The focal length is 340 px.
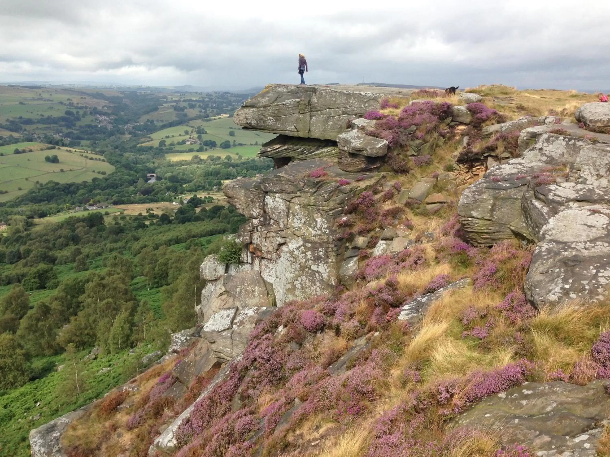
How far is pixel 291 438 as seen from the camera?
25.8 feet

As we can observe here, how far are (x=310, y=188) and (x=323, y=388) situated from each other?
15.9 m

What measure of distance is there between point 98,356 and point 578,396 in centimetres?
6265

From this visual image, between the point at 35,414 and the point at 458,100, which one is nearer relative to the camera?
the point at 458,100

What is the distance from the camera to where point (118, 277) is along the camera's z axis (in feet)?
258

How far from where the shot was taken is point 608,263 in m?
7.84

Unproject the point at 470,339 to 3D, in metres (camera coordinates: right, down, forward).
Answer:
(4.02, 2.70, 8.28)

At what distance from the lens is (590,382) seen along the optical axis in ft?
19.2

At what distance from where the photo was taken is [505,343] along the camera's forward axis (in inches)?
294

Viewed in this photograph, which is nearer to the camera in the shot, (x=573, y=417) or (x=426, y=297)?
(x=573, y=417)

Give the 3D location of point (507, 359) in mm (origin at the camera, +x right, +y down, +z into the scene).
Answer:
(4127, 2686, 6949)

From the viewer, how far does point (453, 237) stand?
14.5m

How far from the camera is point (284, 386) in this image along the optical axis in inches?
434

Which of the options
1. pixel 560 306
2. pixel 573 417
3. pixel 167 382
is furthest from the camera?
pixel 167 382

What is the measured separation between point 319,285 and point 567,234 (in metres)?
14.9

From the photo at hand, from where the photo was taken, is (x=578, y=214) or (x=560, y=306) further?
(x=578, y=214)

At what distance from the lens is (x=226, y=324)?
59.6 feet

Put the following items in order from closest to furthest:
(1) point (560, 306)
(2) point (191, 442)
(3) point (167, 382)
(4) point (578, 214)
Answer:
(1) point (560, 306) → (4) point (578, 214) → (2) point (191, 442) → (3) point (167, 382)

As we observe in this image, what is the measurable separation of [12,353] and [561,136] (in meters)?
68.9

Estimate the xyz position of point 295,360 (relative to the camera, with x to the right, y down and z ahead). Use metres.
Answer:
(-0.34, 4.64, 11.99)

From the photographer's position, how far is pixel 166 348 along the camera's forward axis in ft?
130

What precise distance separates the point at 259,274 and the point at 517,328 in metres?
19.8

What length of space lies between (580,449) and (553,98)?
34842 mm
